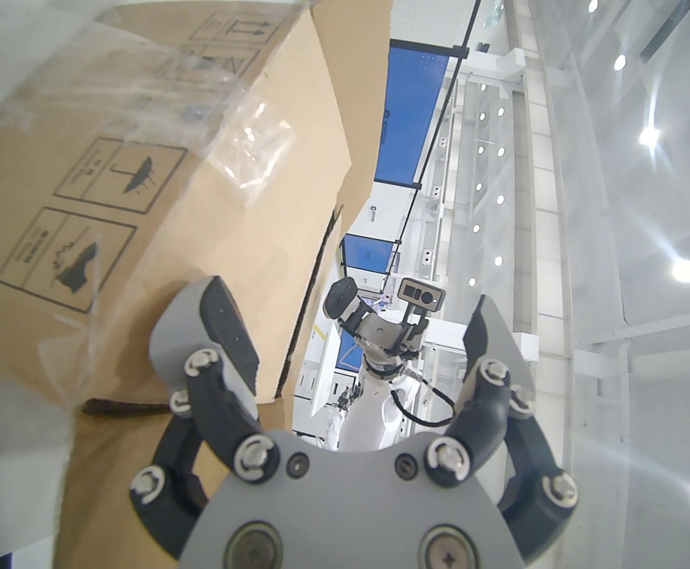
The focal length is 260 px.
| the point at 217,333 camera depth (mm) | 87 |
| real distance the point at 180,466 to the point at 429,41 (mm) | 2533 |
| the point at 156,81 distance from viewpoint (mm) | 105 |
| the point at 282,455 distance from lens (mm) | 61 |
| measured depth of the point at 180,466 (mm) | 67 |
